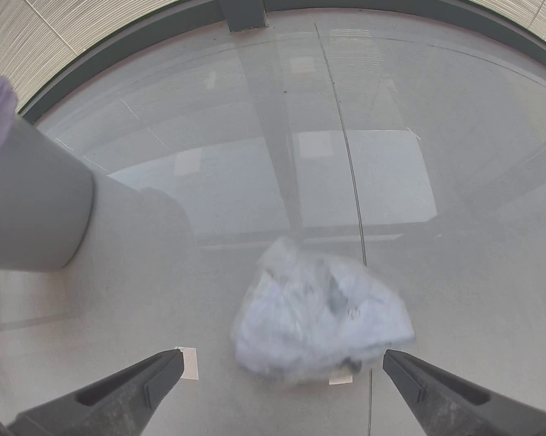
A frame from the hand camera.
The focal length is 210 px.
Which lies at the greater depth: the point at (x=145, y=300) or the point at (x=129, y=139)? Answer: Farther: the point at (x=129, y=139)
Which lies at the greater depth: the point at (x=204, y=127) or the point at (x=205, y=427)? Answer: Farther: the point at (x=204, y=127)
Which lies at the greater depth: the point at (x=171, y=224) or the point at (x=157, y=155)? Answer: Farther: the point at (x=157, y=155)
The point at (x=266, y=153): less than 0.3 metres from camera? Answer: yes
